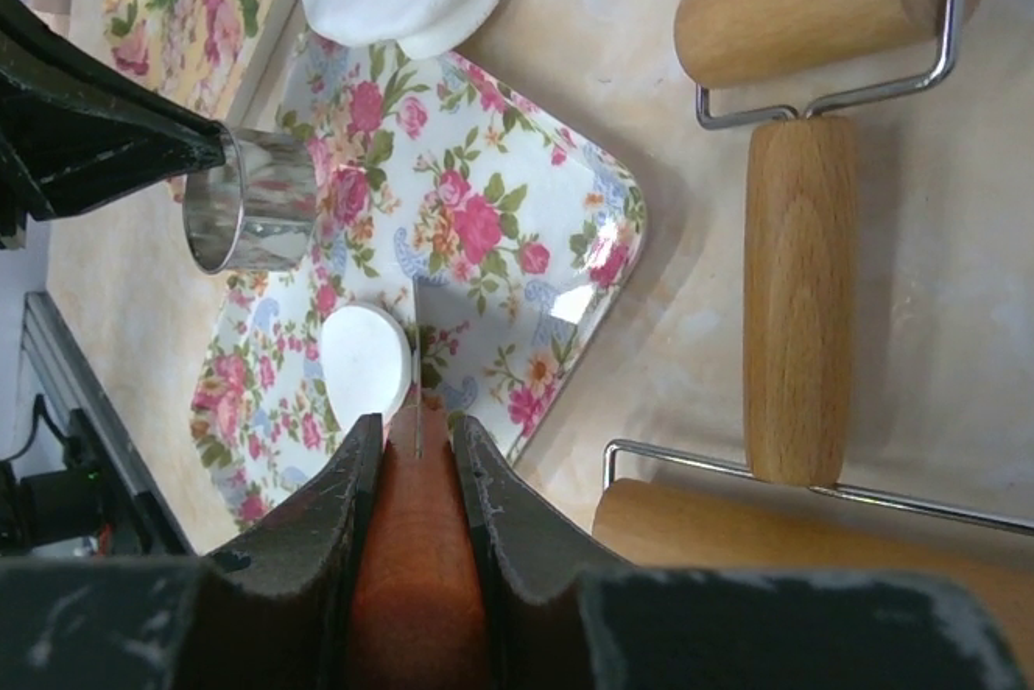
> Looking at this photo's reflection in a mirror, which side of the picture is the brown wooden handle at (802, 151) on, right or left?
left
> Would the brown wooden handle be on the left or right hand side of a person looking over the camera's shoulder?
right
